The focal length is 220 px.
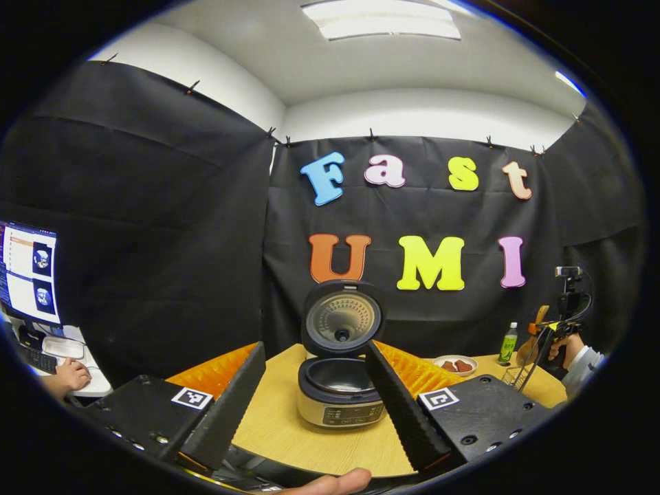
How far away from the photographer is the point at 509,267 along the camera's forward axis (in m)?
0.78

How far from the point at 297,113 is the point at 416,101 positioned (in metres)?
1.14

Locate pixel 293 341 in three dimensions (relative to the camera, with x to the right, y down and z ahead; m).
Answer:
(-0.182, 0.547, 1.024)

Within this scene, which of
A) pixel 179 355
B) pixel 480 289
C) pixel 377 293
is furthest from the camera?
pixel 480 289

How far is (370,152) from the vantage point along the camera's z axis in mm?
1097

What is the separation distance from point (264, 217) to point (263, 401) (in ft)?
3.17

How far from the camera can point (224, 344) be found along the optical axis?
2.800 ft

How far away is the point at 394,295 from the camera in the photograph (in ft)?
3.08

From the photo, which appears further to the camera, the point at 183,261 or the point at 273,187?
the point at 273,187

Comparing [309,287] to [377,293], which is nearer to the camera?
[377,293]

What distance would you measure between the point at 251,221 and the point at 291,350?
28.51 inches

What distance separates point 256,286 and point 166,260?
1.599 ft

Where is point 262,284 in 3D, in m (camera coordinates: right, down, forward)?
(-0.345, 0.215, 1.083)

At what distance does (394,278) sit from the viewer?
0.95 meters

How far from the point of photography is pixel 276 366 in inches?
25.78

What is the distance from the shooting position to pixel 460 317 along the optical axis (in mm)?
831

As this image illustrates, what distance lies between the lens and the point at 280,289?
1062 millimetres

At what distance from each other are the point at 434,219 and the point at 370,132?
0.71 m

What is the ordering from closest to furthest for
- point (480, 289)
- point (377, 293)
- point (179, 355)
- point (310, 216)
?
point (377, 293) < point (179, 355) < point (480, 289) < point (310, 216)

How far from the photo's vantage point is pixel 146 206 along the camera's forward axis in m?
0.58

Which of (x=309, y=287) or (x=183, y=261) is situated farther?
(x=309, y=287)

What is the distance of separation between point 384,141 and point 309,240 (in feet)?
2.52

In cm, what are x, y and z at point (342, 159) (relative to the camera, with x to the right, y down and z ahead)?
(7.0, -55.2, 113.0)
